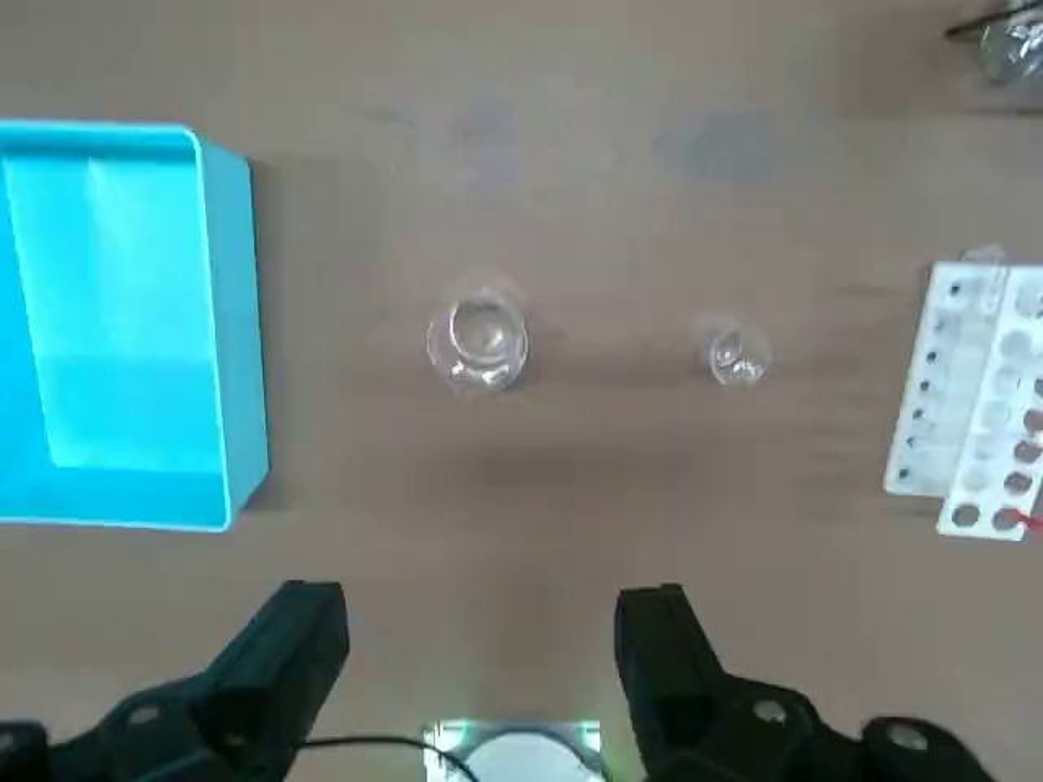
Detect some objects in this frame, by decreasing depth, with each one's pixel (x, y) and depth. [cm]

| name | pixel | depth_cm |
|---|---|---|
| blue plastic bin | [132, 390] | 61.1 |
| small clear glass vial | [478, 342] | 58.8 |

